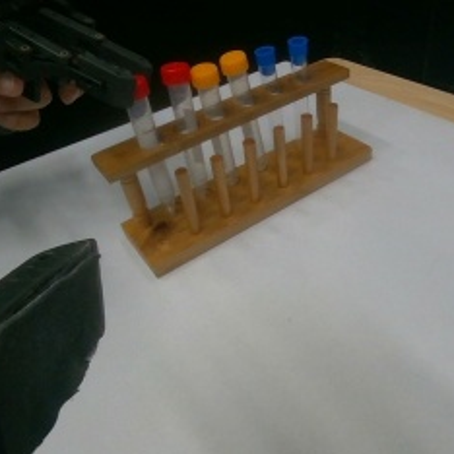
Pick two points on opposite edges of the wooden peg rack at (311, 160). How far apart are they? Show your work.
Actual size: about 20.1 cm
Opposite edges: (132, 212), (337, 124)
Apparent size = sqrt((337 - 132)^2 + (212 - 124)^2) = 223 px
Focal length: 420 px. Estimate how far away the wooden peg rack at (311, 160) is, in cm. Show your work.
Distance from the camera = focal length * actual size / apparent size = 420 * 20.1 / 223 = 37.9 cm
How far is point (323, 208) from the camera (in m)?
0.374
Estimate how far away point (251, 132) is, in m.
0.356
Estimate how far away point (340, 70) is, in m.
0.386
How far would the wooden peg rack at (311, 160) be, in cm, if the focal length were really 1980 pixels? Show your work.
Distance from the camera = focal length * actual size / apparent size = 1980 * 20.1 / 223 = 178.5 cm
